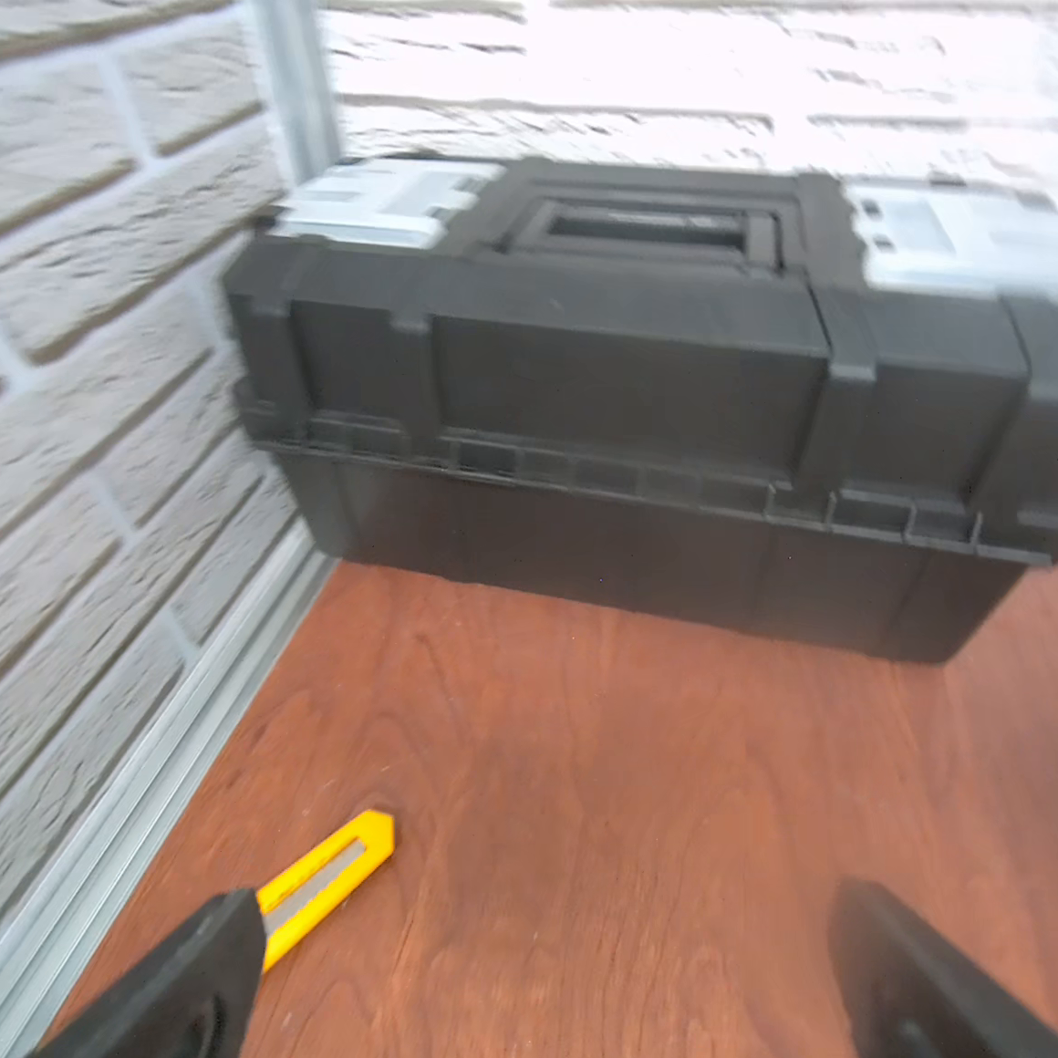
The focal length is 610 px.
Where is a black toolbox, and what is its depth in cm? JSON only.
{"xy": [635, 375], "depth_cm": 26.9}
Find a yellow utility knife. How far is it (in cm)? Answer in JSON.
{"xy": [334, 877], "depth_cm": 27.9}
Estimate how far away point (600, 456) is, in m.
0.297
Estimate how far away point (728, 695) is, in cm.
35.1
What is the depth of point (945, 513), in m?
0.266
